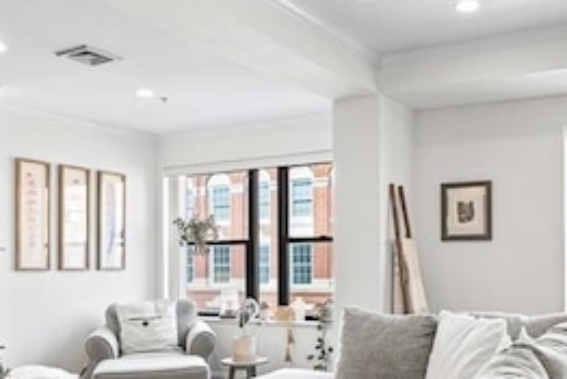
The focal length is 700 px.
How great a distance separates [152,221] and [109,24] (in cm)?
328

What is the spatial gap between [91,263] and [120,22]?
2.95 meters

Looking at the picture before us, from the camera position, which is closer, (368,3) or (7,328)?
(368,3)

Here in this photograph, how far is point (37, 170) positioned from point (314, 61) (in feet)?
9.62

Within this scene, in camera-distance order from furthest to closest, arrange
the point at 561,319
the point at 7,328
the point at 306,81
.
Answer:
the point at 7,328 > the point at 306,81 > the point at 561,319

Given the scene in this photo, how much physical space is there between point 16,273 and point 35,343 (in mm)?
598

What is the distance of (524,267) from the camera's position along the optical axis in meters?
4.81

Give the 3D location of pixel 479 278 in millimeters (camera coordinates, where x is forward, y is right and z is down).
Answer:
(4991, 1435, 650)

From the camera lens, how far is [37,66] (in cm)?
487

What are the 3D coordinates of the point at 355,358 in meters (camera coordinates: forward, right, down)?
(3.64, 0.39, 0.90)

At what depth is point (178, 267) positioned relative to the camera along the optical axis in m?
7.08

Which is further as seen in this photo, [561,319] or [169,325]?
[169,325]

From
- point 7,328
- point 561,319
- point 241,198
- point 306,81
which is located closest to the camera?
point 561,319

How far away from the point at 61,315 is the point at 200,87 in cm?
234

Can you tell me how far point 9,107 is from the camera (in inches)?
230

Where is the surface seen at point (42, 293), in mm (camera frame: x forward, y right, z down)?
(5958, -1991, 883)

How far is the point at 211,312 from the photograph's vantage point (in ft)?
22.5

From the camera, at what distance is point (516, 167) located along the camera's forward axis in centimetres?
491

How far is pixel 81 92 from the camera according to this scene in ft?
18.1

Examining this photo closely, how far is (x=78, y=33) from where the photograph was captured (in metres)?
4.24

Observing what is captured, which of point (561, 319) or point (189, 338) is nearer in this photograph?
point (561, 319)

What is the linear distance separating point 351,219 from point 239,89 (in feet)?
4.41

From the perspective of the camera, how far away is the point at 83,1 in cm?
377
